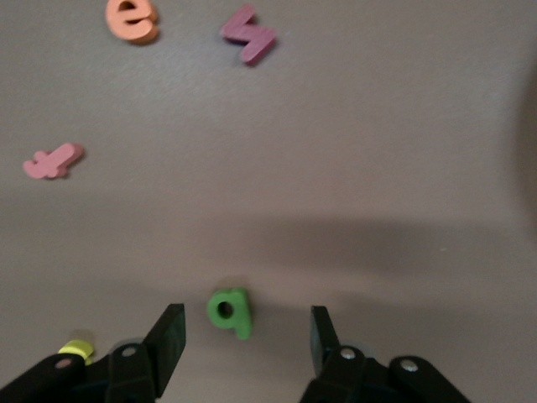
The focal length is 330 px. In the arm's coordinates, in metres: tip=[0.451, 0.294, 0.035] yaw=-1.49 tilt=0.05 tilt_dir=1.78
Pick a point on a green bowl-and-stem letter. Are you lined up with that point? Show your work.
Green bowl-and-stem letter: pixel (228, 312)
Spot straight below the gripper: (256, 288)
Gap right in the picture: about -0.018 m
Gap up in the picture: about -0.017 m
Picture right, in the arm's axes = (cos(yaw), sin(yaw)) = (cos(-1.49), sin(-1.49)) = (0.081, -0.997)
Picture up, in the arm's axes = (-sin(yaw), cos(yaw)) = (0.997, 0.081)
Move = gap right * picture right + gap up * picture up = -0.018 * (0.081, -0.997) + (-0.017) * (0.997, 0.081) = (-0.018, 0.017) m
New position = tip + move = (0.451, 0.294) + (-0.018, 0.017) = (0.433, 0.311) m
Distance to move = sqrt((-0.018)^2 + 0.017^2) = 0.025 m
Lined up (within 0.02 m)? 0.025 >= 0.02, so no
